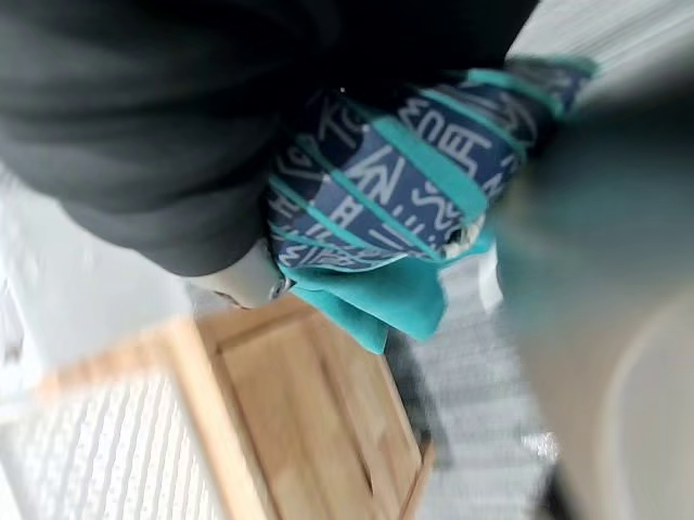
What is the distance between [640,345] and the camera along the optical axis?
0.06 meters

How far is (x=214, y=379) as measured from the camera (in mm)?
313

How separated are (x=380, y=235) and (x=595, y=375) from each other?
5.3cm

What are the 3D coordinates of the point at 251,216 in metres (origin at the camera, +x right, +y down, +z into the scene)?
(-0.019, -0.012, 0.071)

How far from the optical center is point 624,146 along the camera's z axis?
0.07 meters

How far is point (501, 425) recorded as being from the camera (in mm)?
711

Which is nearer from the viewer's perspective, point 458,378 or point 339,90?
point 339,90

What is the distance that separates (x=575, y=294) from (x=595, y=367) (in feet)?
0.06

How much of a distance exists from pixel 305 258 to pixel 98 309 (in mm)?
902

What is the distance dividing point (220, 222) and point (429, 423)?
2.713 feet

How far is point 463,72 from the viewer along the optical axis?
64 mm

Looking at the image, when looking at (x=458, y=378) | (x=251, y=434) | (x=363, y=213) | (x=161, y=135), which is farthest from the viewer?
(x=458, y=378)

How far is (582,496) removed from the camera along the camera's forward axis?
0.07 meters

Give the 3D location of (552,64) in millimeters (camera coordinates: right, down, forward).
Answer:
(46, -45, 70)

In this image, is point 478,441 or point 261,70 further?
point 478,441

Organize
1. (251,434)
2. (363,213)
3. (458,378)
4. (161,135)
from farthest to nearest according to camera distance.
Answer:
(458,378) → (251,434) → (363,213) → (161,135)

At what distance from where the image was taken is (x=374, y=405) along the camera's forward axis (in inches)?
23.18

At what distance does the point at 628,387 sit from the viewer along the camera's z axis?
6.7cm

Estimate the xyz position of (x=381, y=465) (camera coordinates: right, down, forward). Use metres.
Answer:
(0.073, 0.328, 0.557)

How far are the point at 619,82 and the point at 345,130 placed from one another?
0.240 feet

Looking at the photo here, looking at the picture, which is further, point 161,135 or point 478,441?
point 478,441

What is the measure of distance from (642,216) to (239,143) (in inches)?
3.20

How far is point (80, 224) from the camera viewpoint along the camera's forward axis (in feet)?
0.21
